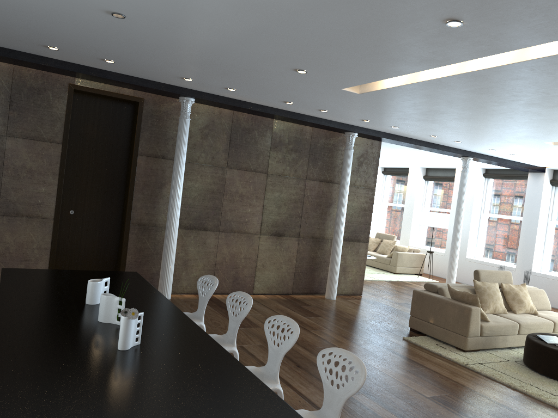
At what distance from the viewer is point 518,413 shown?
4319mm

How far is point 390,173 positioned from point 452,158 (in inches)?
177

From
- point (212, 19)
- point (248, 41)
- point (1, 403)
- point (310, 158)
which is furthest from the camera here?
point (310, 158)

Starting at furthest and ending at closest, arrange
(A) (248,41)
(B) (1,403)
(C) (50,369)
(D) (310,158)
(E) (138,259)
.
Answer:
(D) (310,158) > (E) (138,259) > (A) (248,41) > (C) (50,369) > (B) (1,403)

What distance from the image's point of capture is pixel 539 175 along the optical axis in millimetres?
10855

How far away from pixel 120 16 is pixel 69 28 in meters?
0.84

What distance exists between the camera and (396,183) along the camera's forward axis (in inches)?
606

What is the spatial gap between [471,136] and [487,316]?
294 cm

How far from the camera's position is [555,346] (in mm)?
5486

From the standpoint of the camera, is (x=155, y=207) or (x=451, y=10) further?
(x=155, y=207)

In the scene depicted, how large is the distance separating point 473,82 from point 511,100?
801 mm

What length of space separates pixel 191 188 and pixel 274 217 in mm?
1513

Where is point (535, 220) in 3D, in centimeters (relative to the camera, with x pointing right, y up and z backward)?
(576, -25, -1083)

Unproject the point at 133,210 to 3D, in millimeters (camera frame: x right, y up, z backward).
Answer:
(-2073, -19, -6898)

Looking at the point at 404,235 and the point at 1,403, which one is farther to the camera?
the point at 404,235

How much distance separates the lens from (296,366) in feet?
15.9

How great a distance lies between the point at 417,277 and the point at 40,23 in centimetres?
1038

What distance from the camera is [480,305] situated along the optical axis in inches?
265

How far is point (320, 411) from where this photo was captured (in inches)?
110

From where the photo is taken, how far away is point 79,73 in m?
6.04

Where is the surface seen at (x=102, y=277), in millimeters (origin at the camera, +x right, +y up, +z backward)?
(-1627, -629, -4447)

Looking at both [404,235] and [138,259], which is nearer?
[138,259]

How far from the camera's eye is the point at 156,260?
23.4 ft
